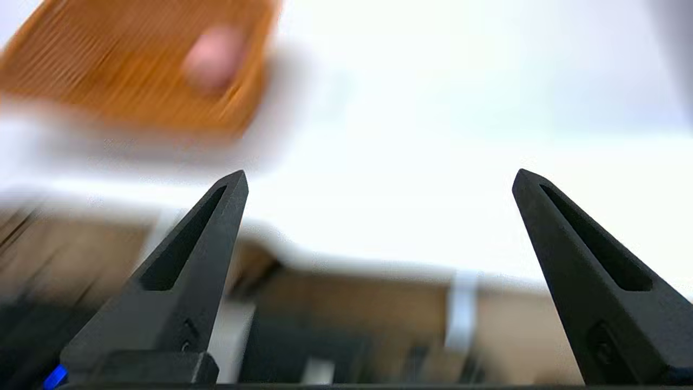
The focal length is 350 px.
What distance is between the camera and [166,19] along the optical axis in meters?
0.463

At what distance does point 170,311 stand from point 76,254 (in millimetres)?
396

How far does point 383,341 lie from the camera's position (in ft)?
0.993

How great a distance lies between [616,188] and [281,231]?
0.346 m

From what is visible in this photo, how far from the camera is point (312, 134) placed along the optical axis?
0.422 m

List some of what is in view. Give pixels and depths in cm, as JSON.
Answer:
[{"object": "basket", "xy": [124, 71], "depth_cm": 47.8}]

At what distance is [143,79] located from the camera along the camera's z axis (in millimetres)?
473

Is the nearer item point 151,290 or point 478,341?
point 151,290

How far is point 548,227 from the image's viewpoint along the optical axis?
0.334 ft

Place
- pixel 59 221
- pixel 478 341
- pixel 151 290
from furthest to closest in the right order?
pixel 59 221 → pixel 478 341 → pixel 151 290

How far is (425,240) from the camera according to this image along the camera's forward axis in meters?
0.344

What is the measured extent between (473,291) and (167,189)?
1.137ft

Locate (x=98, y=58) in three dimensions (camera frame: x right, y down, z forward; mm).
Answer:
(-332, -182, 464)

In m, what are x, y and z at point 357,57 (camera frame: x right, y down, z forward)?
(0.014, -0.189, 0.480)

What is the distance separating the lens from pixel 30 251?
38.0 cm

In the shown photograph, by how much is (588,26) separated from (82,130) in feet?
2.283

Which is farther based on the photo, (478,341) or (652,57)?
(652,57)

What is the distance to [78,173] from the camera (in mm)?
427
